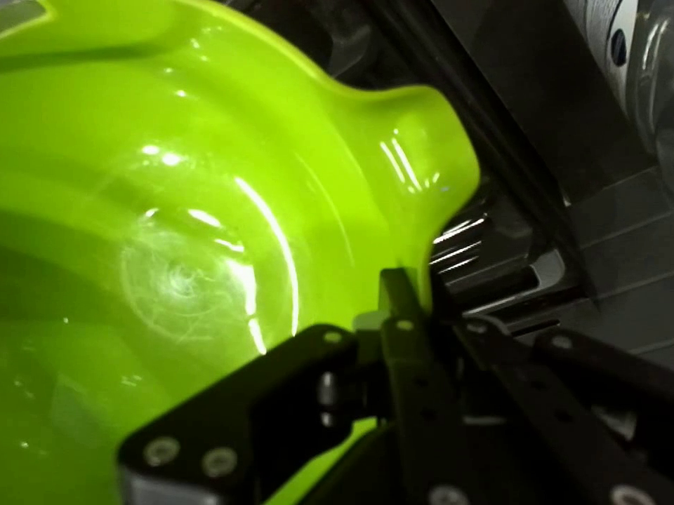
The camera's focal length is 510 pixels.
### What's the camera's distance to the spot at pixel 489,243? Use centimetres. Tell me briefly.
Depth: 34.4 cm.

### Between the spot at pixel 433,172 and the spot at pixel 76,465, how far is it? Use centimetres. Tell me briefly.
~16.6 cm

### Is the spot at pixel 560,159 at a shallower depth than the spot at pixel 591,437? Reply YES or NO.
NO.

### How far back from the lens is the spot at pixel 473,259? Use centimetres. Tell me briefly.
I'd say 35.3 cm.

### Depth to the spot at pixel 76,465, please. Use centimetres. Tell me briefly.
Approximately 18.7 cm.

